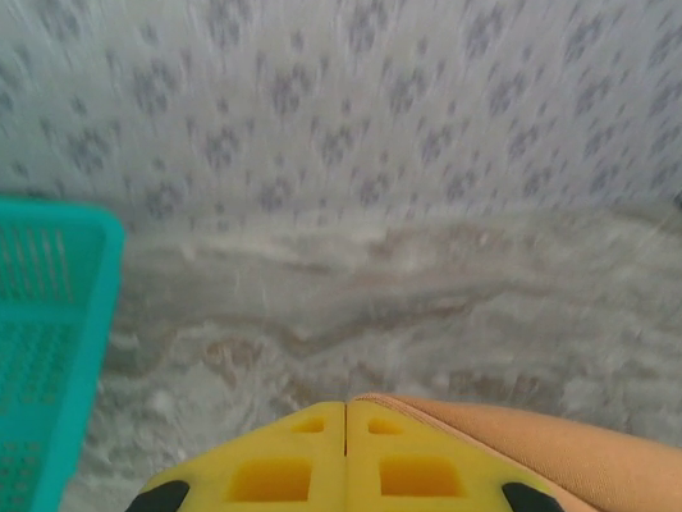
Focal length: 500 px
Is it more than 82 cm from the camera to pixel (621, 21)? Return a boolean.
False

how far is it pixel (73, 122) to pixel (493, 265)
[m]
About 0.453 m.

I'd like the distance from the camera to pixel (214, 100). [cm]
About 43.2 cm.

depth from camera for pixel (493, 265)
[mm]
About 585 mm.

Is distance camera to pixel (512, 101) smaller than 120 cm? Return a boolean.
True

